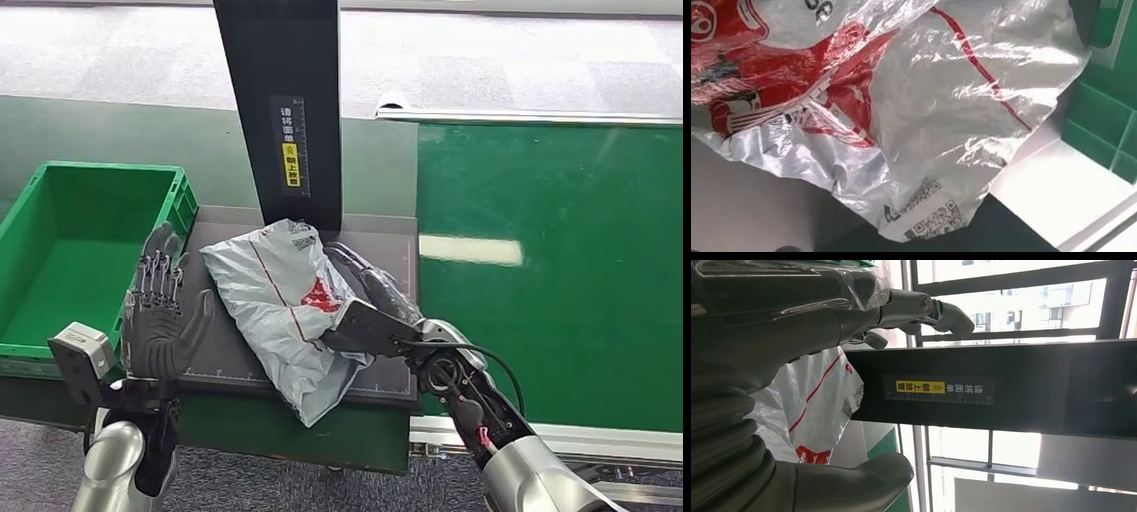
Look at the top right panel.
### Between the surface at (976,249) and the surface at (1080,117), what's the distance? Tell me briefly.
Just about 8.2 in.

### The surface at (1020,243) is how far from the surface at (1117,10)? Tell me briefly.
approx 8.4 in

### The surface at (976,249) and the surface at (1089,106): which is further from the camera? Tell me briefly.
The surface at (1089,106) is the more distant one.

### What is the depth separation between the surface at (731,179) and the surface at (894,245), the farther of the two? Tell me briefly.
3.4 in, approximately.

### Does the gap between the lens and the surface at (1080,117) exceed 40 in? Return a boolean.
False

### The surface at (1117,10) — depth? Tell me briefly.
That's 16.0 in.

